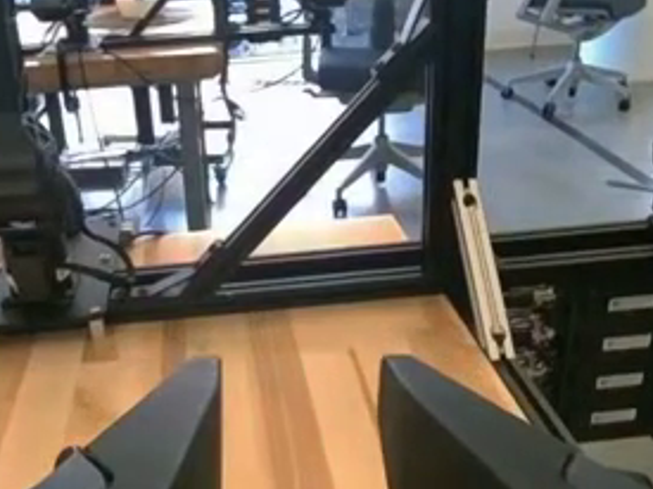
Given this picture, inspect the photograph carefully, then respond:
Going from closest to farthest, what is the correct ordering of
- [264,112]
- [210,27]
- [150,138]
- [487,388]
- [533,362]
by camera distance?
[487,388]
[533,362]
[210,27]
[150,138]
[264,112]

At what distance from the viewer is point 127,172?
2.93 m

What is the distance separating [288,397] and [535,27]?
4454mm

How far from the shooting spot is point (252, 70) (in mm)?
3744

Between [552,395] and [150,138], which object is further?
[150,138]

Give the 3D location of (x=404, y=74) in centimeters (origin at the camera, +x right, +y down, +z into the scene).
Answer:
(6.1, -13.7, 63.8)

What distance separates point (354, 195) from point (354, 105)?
2.52 metres

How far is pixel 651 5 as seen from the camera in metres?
4.36

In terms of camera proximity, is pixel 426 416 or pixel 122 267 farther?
pixel 122 267

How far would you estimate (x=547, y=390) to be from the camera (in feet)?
2.53

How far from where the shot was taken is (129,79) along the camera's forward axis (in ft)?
6.54

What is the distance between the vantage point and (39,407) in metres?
0.56

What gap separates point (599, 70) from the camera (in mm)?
4671

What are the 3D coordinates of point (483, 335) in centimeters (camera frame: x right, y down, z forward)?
(12.3, 7.4, 63.2)

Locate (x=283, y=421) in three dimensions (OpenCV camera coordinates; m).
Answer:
(-0.031, 0.126, 0.545)

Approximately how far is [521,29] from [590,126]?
0.84 meters

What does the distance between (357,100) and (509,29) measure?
4.27 m

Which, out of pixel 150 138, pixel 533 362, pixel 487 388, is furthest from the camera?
pixel 150 138

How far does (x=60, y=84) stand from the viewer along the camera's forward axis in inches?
77.11

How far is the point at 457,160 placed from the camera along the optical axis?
0.67 metres

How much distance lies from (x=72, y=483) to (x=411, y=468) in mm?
43

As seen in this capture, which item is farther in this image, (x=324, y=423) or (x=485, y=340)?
(x=485, y=340)

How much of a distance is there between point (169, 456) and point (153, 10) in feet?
7.60
